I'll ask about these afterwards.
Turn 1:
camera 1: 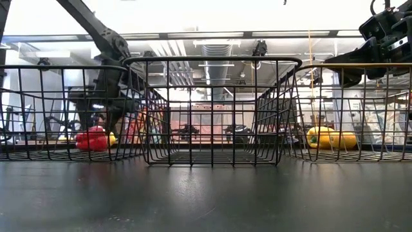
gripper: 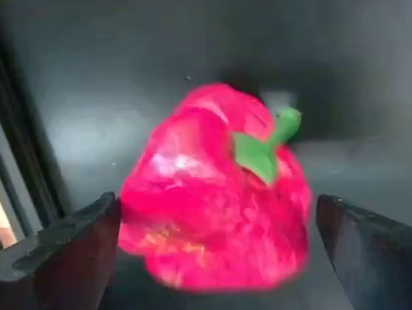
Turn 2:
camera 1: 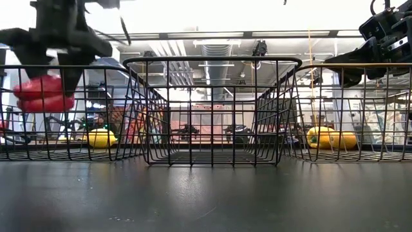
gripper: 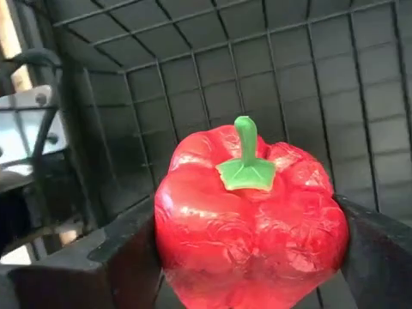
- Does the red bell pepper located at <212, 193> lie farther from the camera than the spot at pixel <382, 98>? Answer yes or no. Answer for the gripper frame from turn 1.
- no
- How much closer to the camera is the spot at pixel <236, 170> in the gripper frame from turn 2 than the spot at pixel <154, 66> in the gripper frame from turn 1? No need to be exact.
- 2 inches
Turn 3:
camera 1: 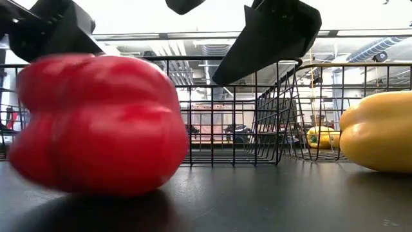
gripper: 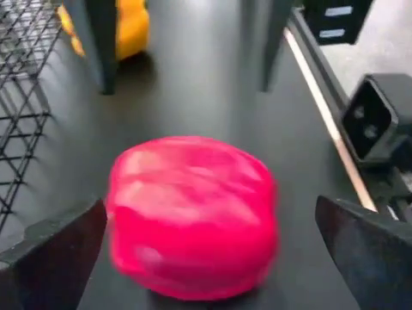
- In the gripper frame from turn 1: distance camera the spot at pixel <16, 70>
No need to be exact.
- 6 inches
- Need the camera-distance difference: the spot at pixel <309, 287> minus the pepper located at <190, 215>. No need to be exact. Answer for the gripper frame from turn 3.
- 2 inches
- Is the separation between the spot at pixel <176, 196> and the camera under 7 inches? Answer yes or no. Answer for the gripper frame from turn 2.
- yes
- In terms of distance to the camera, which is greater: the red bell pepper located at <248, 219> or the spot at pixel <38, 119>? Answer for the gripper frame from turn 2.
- the spot at pixel <38, 119>
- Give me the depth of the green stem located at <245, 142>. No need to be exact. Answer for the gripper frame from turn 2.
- 4 inches
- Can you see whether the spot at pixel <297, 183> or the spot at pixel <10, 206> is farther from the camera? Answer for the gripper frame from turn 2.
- the spot at pixel <10, 206>
